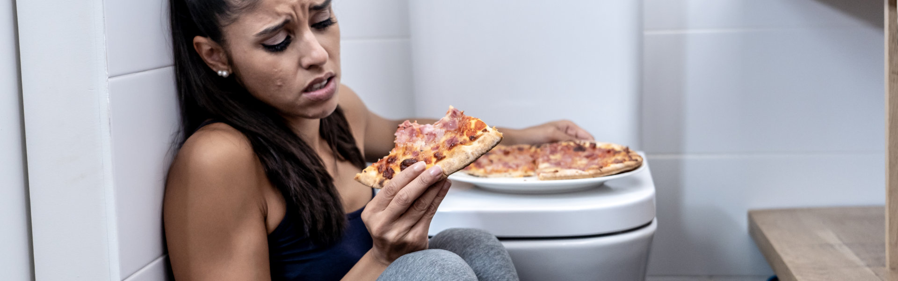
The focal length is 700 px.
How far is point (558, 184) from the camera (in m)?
1.167
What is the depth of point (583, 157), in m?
1.257
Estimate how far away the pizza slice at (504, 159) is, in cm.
129.1
